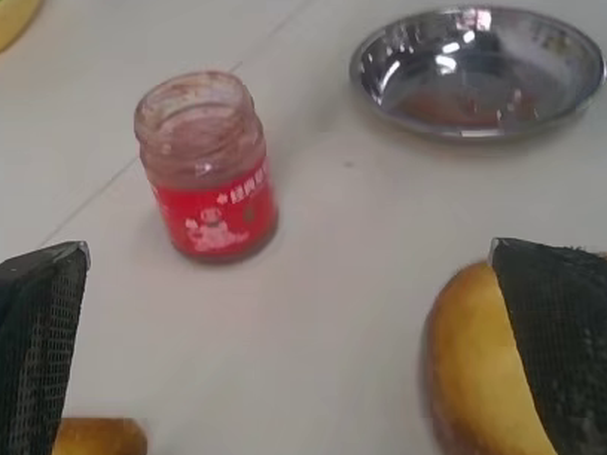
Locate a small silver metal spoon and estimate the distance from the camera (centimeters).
I can't tell, because I don't see any small silver metal spoon.
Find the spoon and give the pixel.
I don't see a spoon.
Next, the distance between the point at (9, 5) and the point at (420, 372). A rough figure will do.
I get 46 centimetres.
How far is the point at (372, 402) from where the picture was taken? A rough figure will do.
24 centimetres, roughly.
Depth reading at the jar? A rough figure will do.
It's roughly 25 centimetres from the lens.
